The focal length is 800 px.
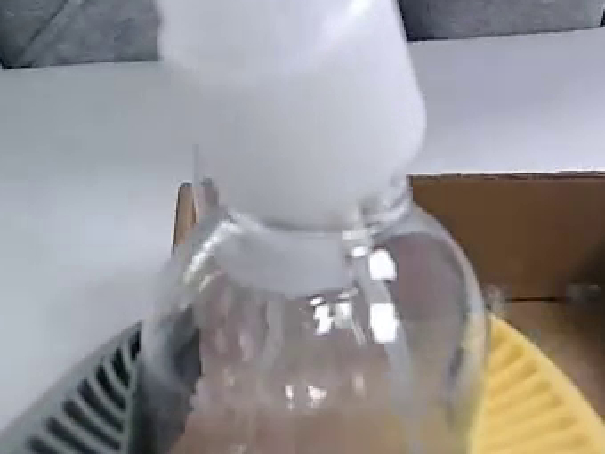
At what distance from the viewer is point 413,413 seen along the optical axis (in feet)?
0.318

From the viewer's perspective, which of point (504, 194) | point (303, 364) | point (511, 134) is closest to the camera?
point (303, 364)

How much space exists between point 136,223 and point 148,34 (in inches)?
5.05

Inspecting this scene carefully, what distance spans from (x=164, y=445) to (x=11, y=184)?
26.1 centimetres

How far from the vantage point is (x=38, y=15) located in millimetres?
385

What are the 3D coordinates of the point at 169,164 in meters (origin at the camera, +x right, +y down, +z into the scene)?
(-0.058, -0.027, 0.351)

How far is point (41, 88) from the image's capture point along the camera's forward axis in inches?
15.69

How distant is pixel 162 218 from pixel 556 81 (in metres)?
0.217

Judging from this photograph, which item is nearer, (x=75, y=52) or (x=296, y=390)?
(x=296, y=390)

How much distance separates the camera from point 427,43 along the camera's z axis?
441 mm

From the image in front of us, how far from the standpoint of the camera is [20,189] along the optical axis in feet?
1.101

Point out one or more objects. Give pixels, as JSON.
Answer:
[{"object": "clear bottle", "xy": [312, 437]}]

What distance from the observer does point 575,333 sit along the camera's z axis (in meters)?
0.270

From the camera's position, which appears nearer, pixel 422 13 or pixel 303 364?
pixel 303 364

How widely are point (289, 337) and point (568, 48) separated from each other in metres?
0.387

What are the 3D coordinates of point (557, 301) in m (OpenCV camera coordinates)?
(0.086, 0.025, 0.274)

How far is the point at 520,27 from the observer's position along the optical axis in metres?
0.440

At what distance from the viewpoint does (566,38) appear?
447 mm
